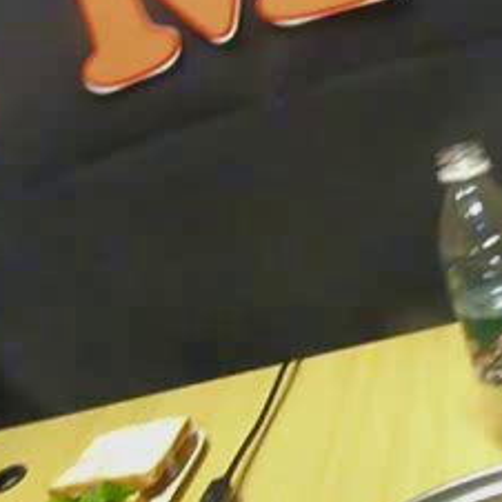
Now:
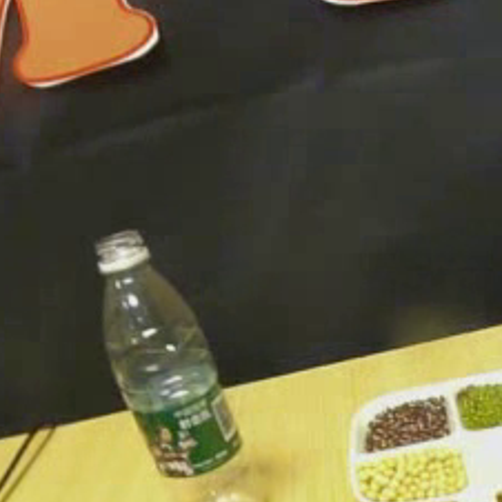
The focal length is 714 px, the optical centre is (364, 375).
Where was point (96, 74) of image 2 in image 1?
[343, 13]
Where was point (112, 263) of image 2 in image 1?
[453, 172]
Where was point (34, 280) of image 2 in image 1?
[281, 214]
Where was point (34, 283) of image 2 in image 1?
[281, 216]
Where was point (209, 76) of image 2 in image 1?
[441, 22]
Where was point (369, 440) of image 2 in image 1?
out of view
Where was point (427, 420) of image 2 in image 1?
out of view
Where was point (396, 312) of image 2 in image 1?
out of view
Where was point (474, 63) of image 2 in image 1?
out of view
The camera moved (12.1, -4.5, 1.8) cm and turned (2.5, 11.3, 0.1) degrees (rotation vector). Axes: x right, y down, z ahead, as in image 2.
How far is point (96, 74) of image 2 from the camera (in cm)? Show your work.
Match in image 1: (343, 13)
Lens distortion: too large to triangulate
Depth ≈ 62.1 cm
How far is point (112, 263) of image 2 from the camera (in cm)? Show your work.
Match in image 1: (453, 172)
Lens distortion: too large to triangulate
Depth ≈ 39.9 cm
